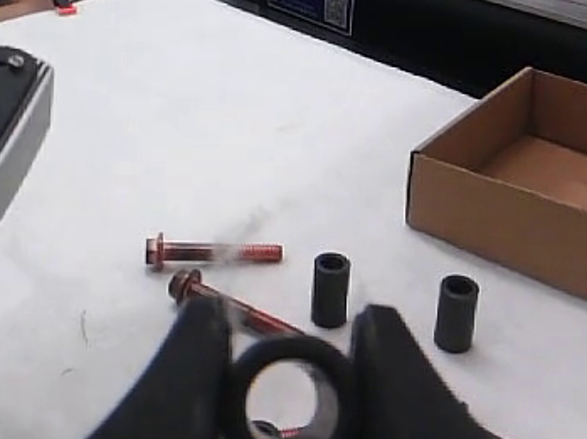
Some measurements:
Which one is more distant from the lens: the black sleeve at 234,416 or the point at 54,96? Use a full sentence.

From the camera's viewpoint, the farther of the black sleeve at 234,416 and the point at 54,96 is the point at 54,96.

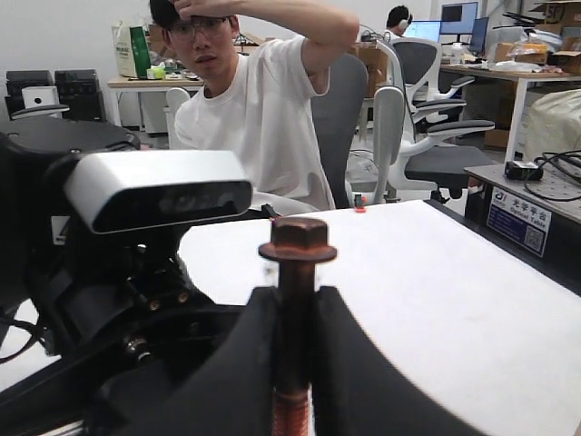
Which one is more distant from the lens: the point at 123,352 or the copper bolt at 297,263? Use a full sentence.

From the camera's viewpoint, the farther of the point at 123,352 and the copper bolt at 297,263 is the point at 123,352.

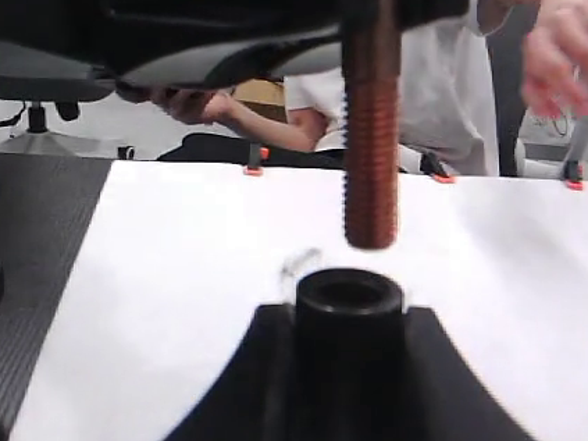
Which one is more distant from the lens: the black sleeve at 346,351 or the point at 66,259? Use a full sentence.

From the camera's viewpoint, the farther of the black sleeve at 346,351 and the point at 66,259 is the point at 66,259.

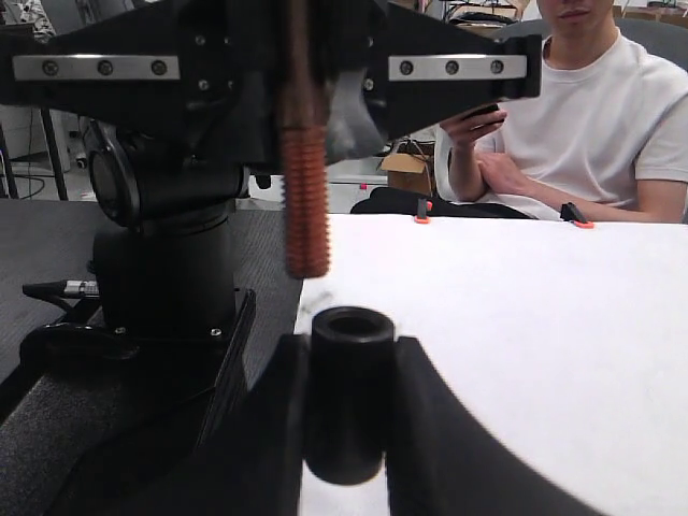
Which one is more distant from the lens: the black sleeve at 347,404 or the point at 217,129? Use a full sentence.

From the camera's viewpoint, the farther of the black sleeve at 347,404 and the point at 217,129 is the point at 217,129.

